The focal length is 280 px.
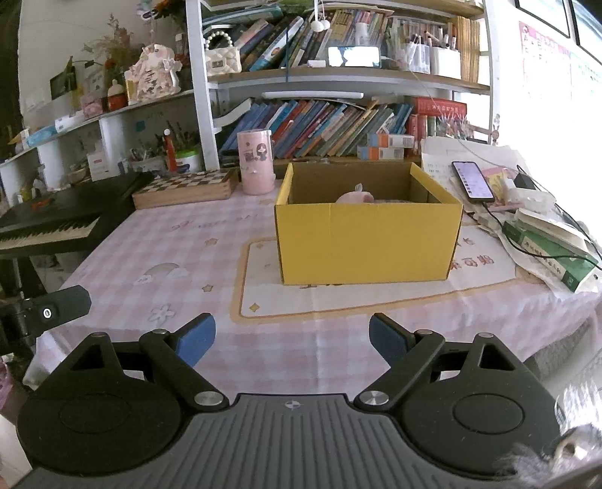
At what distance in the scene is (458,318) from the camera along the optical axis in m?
0.316

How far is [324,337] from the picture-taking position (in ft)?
1.053

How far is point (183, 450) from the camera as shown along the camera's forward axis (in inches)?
1.54

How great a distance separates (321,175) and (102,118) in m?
0.847

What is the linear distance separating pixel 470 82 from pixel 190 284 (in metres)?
0.996

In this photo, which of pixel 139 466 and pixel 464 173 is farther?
pixel 464 173

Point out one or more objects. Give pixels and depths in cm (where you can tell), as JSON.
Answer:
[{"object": "pink plush toy", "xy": [356, 196]}, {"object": "yellow box", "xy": [367, 241], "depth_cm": 34.5}, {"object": "pink checked tablecloth", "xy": [188, 248], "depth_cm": 50.3}, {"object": "phone", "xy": [472, 181], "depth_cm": 58.2}, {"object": "cream mat", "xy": [376, 293], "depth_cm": 36.4}, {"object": "chessboard box", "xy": [184, 188], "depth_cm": 69.5}]

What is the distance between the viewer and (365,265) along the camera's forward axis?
0.364m

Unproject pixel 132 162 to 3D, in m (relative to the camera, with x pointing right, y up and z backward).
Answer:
(-0.624, 0.346, -0.943)

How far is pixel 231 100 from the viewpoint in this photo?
96.7 centimetres

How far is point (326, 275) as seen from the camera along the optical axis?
14.89 inches

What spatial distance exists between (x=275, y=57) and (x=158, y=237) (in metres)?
0.649

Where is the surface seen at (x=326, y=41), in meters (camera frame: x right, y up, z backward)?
(0.109, 0.647, -0.693)

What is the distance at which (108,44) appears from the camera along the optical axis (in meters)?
0.654

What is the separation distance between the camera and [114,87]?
70.6 centimetres

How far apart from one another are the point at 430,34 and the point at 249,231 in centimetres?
84.1

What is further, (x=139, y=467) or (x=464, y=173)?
(x=464, y=173)

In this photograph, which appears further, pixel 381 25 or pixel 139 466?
pixel 381 25
